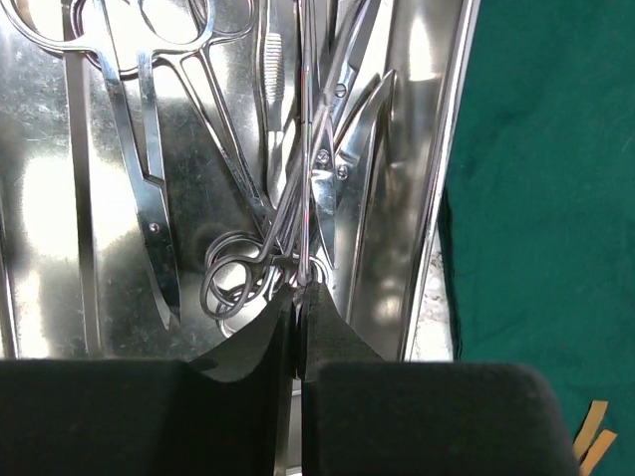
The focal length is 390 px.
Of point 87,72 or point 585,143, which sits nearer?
point 87,72

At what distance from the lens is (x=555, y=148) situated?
21.5 cm

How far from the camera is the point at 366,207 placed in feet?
0.609

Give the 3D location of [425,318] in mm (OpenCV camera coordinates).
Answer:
(62, 46, 222)

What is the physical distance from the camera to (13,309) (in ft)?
0.481

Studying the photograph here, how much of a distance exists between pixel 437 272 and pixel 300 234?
0.092m

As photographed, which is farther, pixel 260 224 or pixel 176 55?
pixel 260 224

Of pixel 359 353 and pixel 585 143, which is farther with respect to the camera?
pixel 585 143

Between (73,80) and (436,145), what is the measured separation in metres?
0.128

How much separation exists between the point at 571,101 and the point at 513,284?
10.7 cm

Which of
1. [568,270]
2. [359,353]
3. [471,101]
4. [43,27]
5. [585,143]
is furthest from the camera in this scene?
[568,270]

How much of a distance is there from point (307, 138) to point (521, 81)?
11.6cm

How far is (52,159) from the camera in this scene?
0.137 meters

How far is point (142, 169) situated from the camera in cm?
14.8

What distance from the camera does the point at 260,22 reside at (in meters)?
0.148

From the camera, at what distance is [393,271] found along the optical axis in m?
0.172

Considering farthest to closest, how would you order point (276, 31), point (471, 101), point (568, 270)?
point (568, 270) → point (471, 101) → point (276, 31)

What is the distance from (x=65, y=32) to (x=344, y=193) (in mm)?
118

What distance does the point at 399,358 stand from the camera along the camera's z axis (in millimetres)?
164

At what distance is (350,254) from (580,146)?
0.151 m

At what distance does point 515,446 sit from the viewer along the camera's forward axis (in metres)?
0.028

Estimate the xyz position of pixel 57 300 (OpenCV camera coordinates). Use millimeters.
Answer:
(-101, 24, 151)

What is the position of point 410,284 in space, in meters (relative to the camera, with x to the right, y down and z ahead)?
(0.037, 0.019, 0.157)
